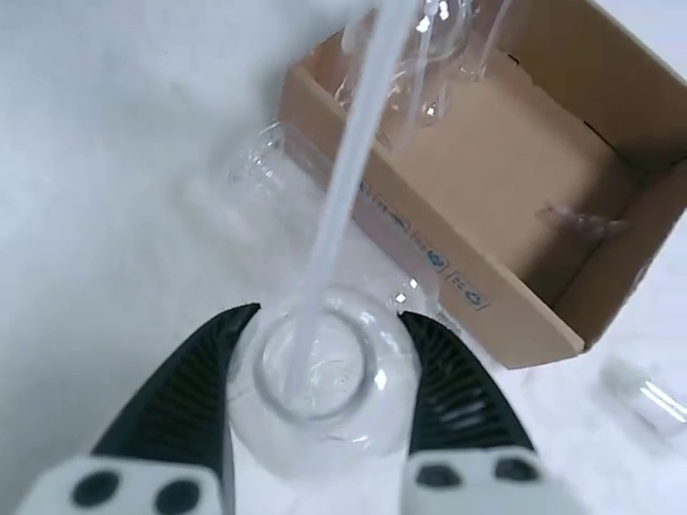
1. What's the distance to the brown cardboard box at (x=430, y=259) from the camera position?
Approx. 21.7 centimeters
2. how far away is the surface at (x=214, y=387) from the camera in this shot
Approx. 9.7 centimeters
3. Report the depth value at the surface at (x=594, y=425).
Approx. 21.7 centimeters
4. From this vantage point, how far off is the surface at (x=34, y=362)?
Approx. 18.7 centimeters
5. How much more distant from the viewpoint is the surface at (x=499, y=90) than the surface at (x=610, y=270)?
Approx. 5.2 centimeters
6. Straight-line distance, the brown cardboard box at (x=430, y=259) to the surface at (x=499, y=90)?
Approx. 11.9 centimeters
